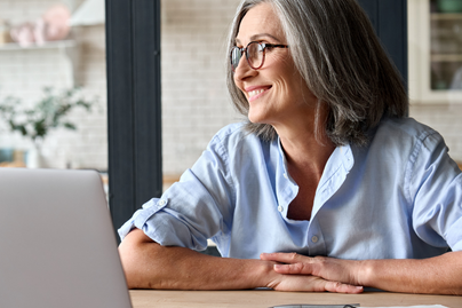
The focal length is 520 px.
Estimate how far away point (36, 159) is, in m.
4.738
